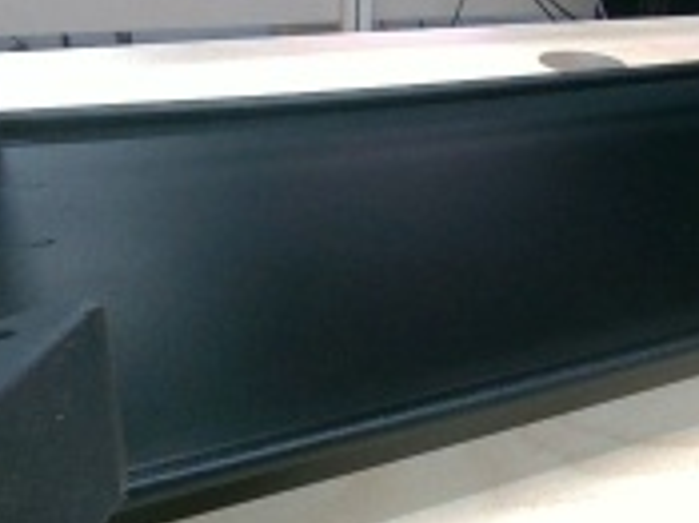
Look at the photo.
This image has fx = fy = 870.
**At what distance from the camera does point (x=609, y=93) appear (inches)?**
About 18.6 in

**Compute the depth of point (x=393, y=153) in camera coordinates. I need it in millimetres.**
About 375 mm

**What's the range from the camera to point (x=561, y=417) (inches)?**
About 9.2 in

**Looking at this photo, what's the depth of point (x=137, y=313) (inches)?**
About 10.1 in

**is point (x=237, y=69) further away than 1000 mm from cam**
Nope

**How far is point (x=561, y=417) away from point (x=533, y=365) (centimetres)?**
About 1.6 cm

